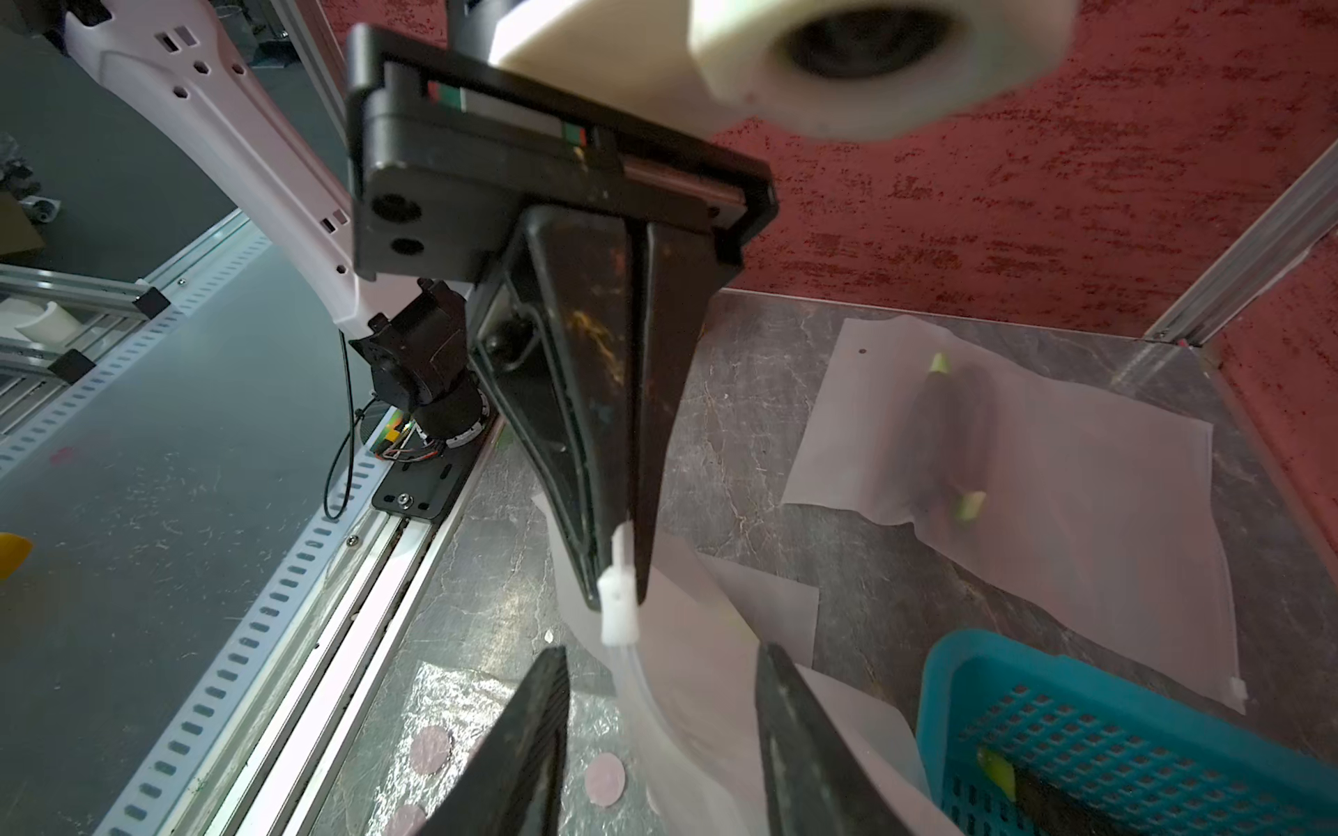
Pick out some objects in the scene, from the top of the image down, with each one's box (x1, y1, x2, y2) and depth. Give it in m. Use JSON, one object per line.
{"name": "translucent plastic sheet", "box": [783, 316, 1244, 712], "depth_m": 0.403}
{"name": "teal plastic basket", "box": [917, 630, 1338, 836], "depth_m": 0.243}
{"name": "translucent plastic sheet", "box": [360, 663, 661, 836], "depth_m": 0.337}
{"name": "yellow object", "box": [977, 747, 1016, 803], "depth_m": 0.280}

